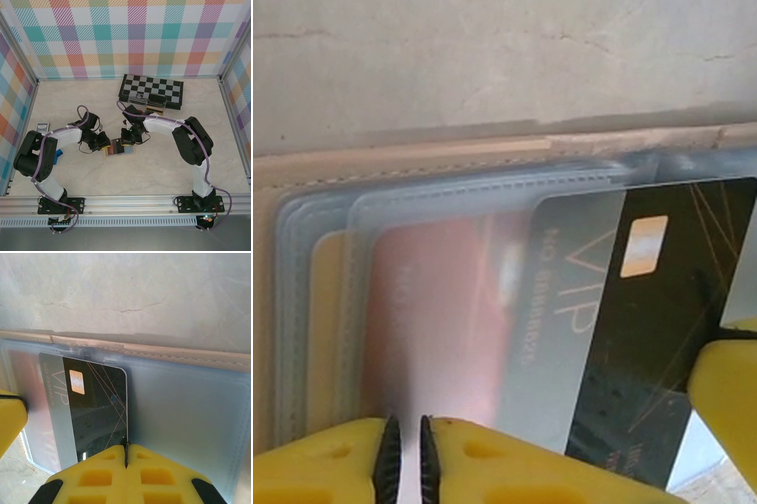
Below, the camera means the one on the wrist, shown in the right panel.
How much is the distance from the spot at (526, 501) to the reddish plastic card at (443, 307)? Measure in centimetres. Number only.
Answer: 3
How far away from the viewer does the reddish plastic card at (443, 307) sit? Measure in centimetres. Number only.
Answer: 9
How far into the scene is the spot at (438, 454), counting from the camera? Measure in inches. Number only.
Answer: 3
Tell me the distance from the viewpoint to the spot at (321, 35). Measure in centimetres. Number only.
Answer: 7
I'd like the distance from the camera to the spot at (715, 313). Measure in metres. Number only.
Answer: 0.14
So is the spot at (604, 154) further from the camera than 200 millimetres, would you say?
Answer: no
